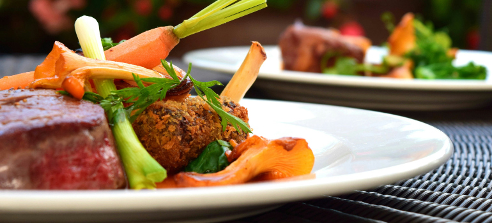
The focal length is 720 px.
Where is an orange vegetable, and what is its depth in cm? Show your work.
Position in the image: (84, 71)
Opposite edges: (36, 69), (184, 72)
Size in pixels = √((184 - 36)² + (72 - 69)²) = 148 px
Real size ≈ 6.3 cm
Depth = focal length · real size / size in pixels = 720 · 6.3 / 148 = 30.6 cm
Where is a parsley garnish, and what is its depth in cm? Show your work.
Position in the image: (159, 92)
Opposite edges: (61, 92), (247, 125)
Size in pixels = √((247 - 61)² + (125 - 92)²) = 189 px
Real size ≈ 8.2 cm
Depth = focal length · real size / size in pixels = 720 · 8.2 / 189 = 31.2 cm
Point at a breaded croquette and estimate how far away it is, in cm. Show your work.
Position in the image: (184, 130)
Opposite edges: (139, 139), (246, 116)
Size in pixels = √((246 - 139)² + (139 - 116)²) = 109 px
Real size ≈ 4.9 cm
Depth = focal length · real size / size in pixels = 720 · 4.9 / 109 = 32.4 cm
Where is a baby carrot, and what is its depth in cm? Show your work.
Position in the image: (145, 48)
Opposite edges: (106, 59), (179, 38)
Size in pixels = √((179 - 106)² + (59 - 38)²) = 76 px
Real size ≈ 3.6 cm
Depth = focal length · real size / size in pixels = 720 · 3.6 / 76 = 34.1 cm
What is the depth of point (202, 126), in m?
0.331
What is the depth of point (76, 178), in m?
0.269
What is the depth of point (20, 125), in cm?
25.8
